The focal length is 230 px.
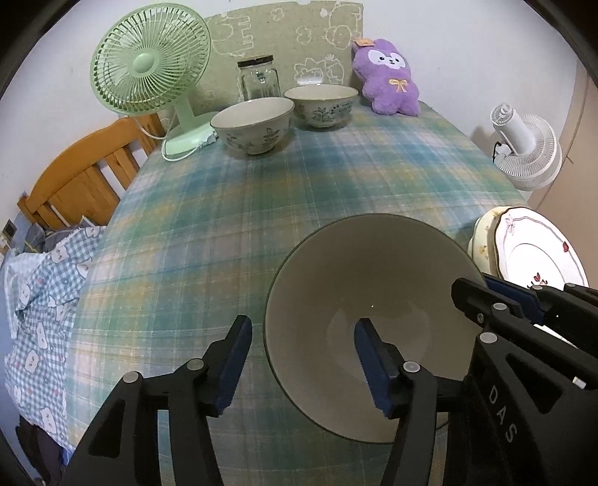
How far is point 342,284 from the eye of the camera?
0.473ft

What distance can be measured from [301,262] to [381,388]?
0.261 feet

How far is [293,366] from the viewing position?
4.00 inches

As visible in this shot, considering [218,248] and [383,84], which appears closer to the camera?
[218,248]

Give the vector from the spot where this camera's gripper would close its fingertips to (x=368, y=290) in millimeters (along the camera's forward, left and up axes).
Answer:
(17, -45, 15)

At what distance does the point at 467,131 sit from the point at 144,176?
37.55 inches

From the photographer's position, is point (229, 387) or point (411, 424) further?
point (229, 387)

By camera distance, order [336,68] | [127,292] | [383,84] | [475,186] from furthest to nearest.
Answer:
[336,68]
[383,84]
[475,186]
[127,292]

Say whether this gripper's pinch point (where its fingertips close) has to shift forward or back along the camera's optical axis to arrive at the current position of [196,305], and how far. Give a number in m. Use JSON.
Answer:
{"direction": "forward", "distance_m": 0.064}

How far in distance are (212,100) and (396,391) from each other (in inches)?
26.08

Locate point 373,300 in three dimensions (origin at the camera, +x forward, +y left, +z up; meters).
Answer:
(0.148, -0.048, -0.027)

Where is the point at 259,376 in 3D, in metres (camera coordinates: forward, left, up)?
(0.158, 0.032, -0.089)

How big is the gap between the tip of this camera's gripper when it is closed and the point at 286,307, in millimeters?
18

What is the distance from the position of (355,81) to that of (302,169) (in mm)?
405

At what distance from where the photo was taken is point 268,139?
279mm

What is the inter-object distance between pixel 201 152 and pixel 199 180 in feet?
0.319

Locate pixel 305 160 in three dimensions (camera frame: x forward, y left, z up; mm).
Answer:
(303, -5, 141)

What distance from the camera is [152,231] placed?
256 millimetres

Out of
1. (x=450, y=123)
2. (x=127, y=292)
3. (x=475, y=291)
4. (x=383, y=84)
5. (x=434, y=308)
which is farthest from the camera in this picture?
(x=450, y=123)

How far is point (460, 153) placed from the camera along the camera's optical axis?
30.8 cm

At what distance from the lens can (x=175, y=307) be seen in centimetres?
19.5

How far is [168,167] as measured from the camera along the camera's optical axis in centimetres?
34.9

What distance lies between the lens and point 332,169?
28.7 cm

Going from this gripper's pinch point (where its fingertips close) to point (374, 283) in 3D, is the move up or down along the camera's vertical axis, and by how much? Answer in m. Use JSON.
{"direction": "up", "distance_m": 0.019}

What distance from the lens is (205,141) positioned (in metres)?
0.362

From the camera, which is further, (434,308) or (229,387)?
(434,308)

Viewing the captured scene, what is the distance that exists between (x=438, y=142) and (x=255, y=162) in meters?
0.330
